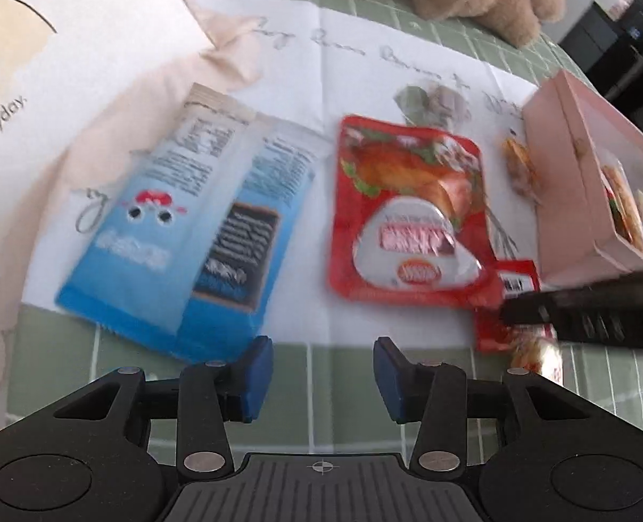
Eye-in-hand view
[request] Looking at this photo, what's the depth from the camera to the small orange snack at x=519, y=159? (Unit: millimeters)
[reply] 271
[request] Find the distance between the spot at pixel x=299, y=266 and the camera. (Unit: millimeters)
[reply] 197
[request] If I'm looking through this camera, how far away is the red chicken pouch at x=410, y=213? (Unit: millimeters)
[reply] 206
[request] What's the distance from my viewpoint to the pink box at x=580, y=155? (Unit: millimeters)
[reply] 238
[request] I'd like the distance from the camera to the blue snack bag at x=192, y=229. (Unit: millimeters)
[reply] 171
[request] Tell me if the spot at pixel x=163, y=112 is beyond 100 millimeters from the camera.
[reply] yes
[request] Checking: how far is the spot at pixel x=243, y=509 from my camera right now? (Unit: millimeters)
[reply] 50
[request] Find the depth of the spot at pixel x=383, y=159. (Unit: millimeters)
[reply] 219
